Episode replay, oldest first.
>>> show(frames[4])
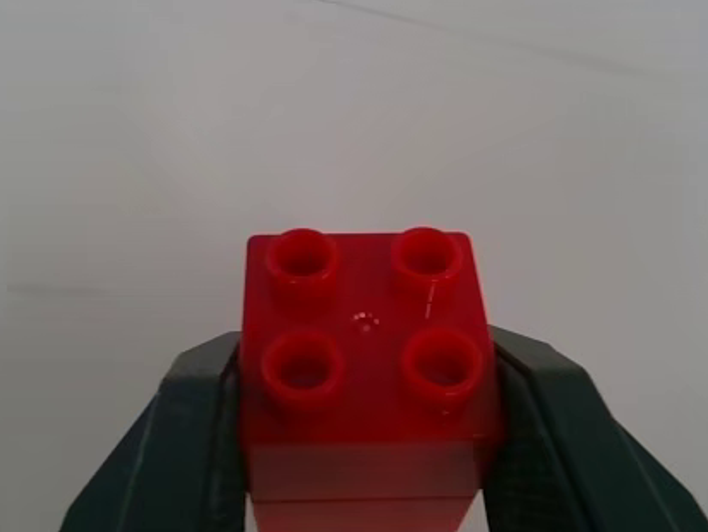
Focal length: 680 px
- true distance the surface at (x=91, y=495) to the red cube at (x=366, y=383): 32 mm.
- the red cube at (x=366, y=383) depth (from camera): 78 mm.
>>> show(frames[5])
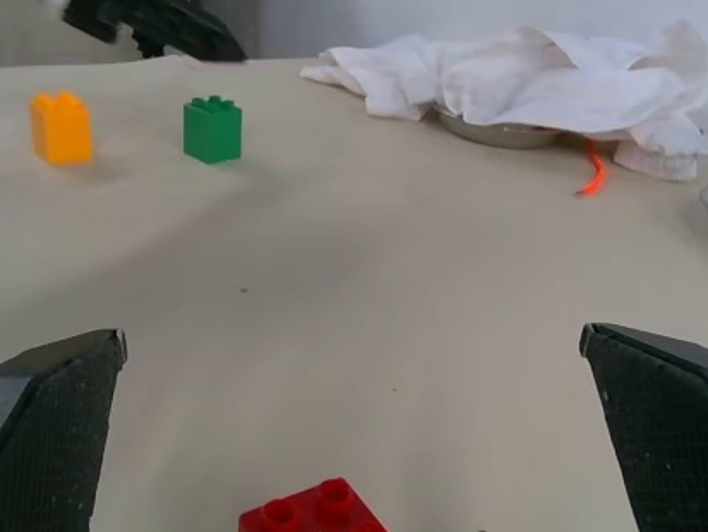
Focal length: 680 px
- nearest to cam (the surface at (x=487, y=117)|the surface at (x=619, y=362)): The surface at (x=619, y=362).
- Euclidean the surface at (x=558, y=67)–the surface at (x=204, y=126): 344 mm.
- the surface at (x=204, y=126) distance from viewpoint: 495 mm.
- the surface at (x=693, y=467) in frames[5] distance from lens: 76 mm.
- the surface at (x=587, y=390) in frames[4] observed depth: 72 mm.
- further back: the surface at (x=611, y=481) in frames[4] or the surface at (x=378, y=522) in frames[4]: The surface at (x=378, y=522) in frames[4].
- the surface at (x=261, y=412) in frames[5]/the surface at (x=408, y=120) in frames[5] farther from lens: The surface at (x=408, y=120) in frames[5].
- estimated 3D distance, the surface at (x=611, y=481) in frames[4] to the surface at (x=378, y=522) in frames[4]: 39 mm.
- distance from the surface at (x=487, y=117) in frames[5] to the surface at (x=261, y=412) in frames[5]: 445 mm.
